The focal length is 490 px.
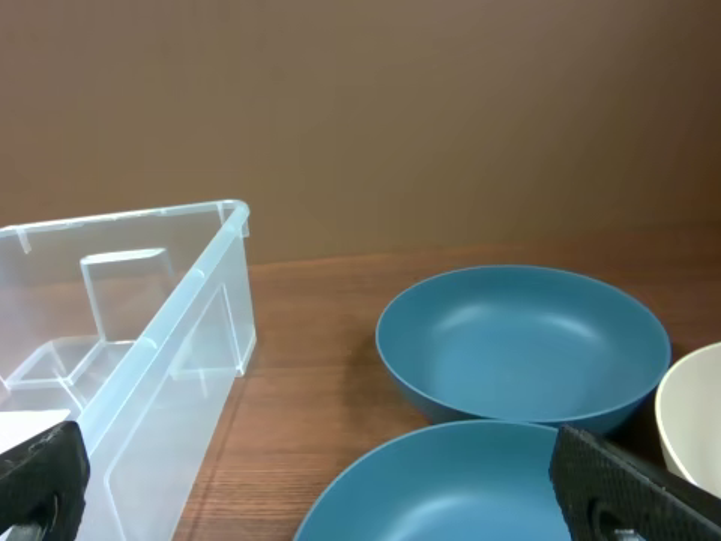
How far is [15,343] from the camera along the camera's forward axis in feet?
1.50

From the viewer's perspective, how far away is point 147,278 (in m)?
0.46

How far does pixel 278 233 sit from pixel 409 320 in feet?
0.89

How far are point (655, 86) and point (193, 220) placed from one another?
1.667ft

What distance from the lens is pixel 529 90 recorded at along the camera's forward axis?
0.55 m

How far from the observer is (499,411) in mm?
354

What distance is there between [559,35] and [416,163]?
19.6 cm

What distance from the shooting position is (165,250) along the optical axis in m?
0.46

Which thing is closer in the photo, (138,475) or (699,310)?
(138,475)

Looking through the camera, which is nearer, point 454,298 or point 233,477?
point 233,477

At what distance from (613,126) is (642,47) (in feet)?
0.27

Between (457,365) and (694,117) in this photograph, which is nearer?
(457,365)

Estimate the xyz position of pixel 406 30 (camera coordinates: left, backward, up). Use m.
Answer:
(-0.048, -0.520, 0.255)

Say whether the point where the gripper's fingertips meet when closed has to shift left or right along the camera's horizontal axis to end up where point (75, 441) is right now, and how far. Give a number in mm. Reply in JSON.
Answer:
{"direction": "left", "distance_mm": 47}

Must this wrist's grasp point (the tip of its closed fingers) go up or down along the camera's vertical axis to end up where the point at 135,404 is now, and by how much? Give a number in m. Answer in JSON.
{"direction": "down", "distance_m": 0.031}

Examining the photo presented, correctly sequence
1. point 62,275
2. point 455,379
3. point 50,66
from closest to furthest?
point 455,379 < point 62,275 < point 50,66

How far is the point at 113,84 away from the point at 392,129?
12.99 inches

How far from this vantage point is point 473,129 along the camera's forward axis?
1.855 feet

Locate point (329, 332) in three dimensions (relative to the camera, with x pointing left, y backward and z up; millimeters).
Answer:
(30, -474, -61)

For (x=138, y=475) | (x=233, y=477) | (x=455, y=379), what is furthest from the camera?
(x=455, y=379)

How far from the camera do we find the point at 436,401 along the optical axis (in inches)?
11.96

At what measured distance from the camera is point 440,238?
0.62 m

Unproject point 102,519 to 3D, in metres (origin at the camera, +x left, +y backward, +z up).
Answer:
(0.115, -0.209, -0.111)

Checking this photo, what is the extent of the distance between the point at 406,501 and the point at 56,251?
405 mm

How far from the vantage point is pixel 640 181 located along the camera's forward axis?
588 mm

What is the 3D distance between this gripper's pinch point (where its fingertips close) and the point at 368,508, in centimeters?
19.2

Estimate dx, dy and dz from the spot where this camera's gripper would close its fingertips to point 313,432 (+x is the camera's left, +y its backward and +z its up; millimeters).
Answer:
(29, -261, -84)
